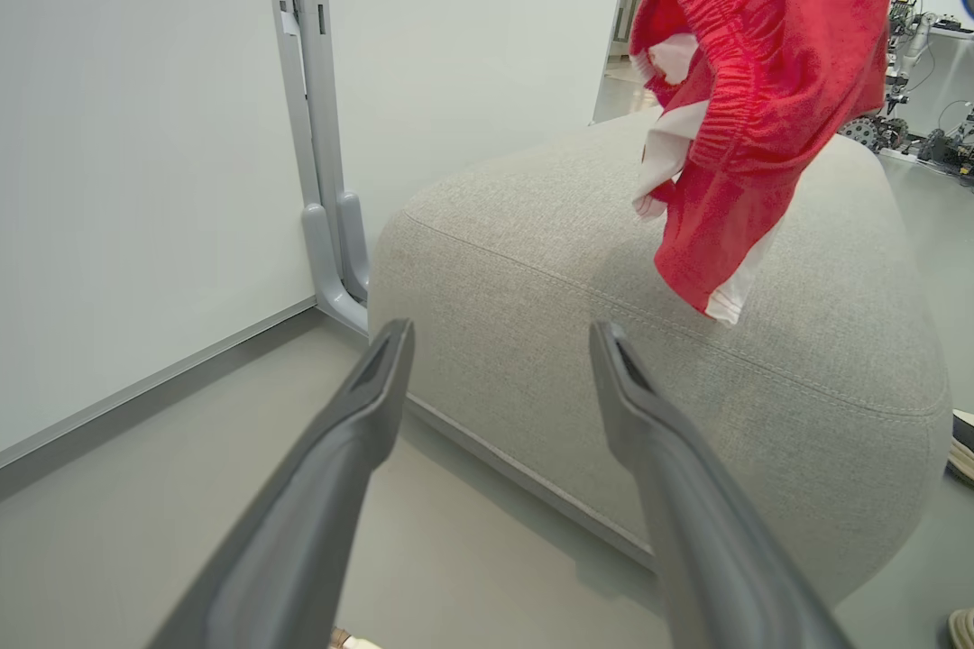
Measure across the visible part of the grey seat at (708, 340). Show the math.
True span: about 51.7 cm
Edge pixels: (373, 264), (949, 396)
Span in the image = sqrt((949 - 373)^2 + (396 - 264)^2) = 591 px
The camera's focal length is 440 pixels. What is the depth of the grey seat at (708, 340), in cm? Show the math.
Depth = focal length * true span / span in the image = 440 * 51.7 / 591 = 38.5 cm
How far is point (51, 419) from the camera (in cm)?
48.9
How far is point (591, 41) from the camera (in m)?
1.187
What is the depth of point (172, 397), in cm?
63.7
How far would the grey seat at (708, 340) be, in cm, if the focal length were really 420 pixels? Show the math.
Depth = focal length * true span / span in the image = 420 * 51.7 / 591 = 36.7 cm
